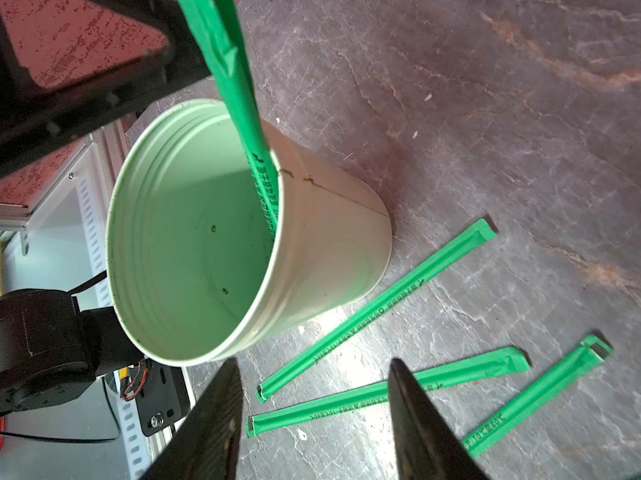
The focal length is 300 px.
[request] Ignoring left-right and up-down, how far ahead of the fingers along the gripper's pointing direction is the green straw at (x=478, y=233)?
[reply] 11.7 cm
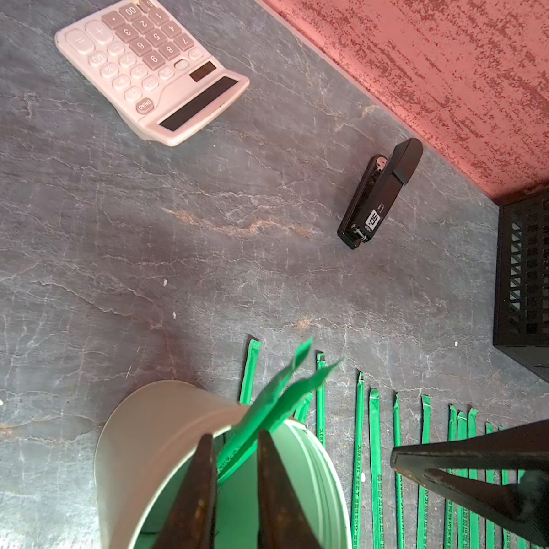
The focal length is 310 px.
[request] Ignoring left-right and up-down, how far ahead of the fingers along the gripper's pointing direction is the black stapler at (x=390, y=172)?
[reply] 32.7 cm
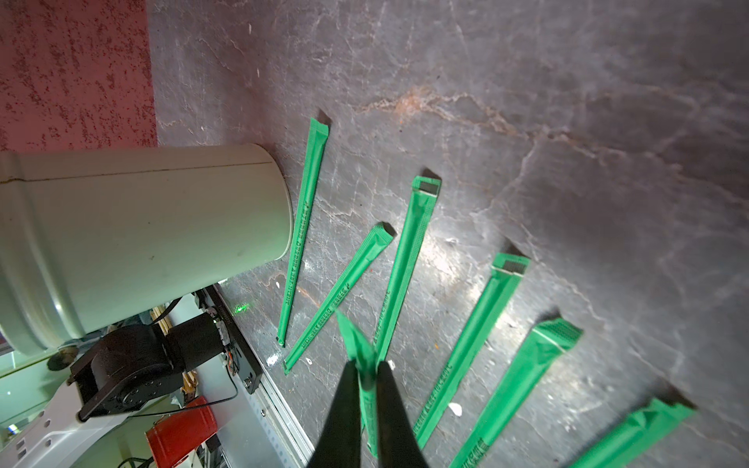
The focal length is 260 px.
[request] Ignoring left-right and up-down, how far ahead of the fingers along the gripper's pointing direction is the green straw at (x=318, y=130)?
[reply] 12.2 cm
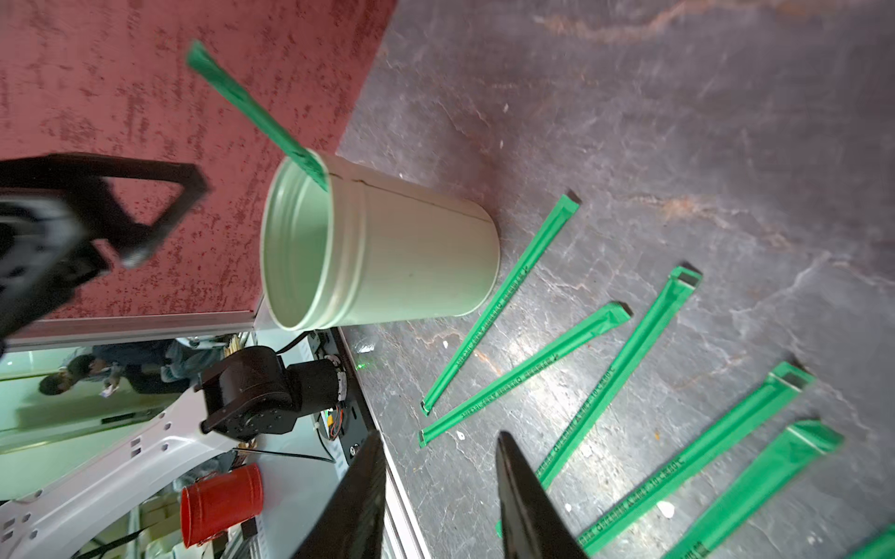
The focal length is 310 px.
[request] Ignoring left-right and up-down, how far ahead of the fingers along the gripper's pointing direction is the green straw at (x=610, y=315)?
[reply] 11.3 cm
